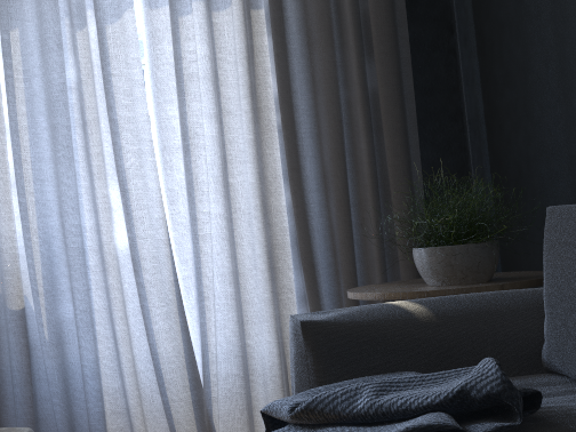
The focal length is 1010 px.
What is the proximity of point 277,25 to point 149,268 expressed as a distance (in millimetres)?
953

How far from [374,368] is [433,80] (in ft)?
5.66

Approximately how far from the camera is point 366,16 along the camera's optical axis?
3.64m

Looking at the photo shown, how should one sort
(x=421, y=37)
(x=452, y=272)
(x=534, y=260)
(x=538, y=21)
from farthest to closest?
(x=421, y=37) → (x=534, y=260) → (x=538, y=21) → (x=452, y=272)

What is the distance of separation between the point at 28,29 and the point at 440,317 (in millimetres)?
1853

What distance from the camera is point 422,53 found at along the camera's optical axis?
3827mm

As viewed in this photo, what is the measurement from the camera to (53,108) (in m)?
3.41

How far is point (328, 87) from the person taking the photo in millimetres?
3549

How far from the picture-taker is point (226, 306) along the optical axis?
353 cm

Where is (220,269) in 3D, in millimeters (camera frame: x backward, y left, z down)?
(-3530, 238, 185)

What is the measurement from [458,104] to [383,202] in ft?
1.72

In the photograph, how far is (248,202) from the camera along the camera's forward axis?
11.6ft

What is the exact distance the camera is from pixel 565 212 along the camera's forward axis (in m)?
2.29

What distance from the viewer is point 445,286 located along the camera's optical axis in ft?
9.15

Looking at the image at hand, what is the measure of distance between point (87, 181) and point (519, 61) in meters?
1.48

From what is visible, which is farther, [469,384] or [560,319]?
[560,319]

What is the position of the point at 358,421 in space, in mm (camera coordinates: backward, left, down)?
(-1980, -134, 395)

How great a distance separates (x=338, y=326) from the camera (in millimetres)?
2391

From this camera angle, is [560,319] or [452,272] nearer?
[560,319]

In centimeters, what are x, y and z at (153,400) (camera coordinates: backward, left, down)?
(-346, 46, 63)

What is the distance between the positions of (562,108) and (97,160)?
1503 mm

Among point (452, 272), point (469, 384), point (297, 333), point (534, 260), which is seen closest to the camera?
point (469, 384)

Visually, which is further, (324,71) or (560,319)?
(324,71)
